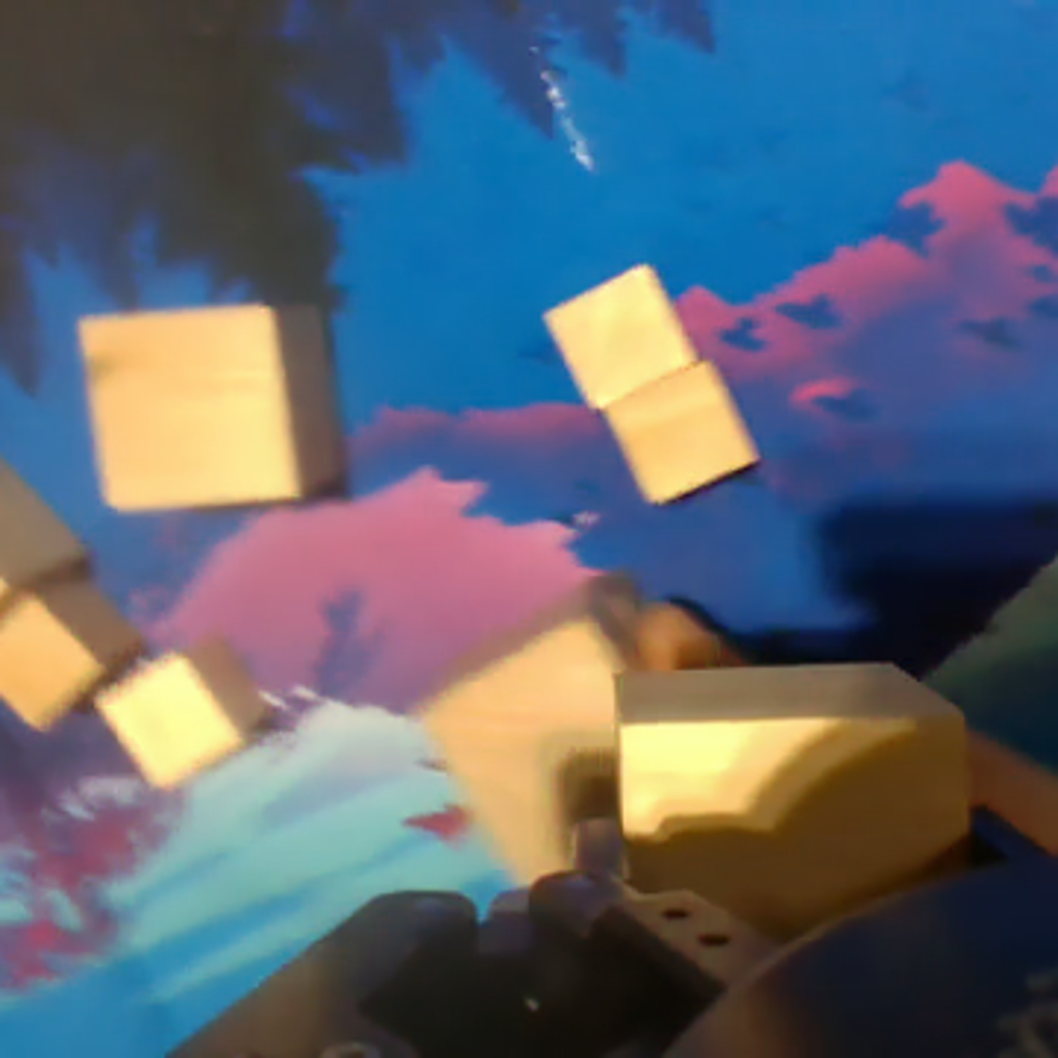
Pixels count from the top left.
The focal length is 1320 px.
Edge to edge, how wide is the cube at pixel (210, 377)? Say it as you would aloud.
Seven centimetres
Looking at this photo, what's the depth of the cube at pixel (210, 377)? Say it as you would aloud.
Thirty-four centimetres
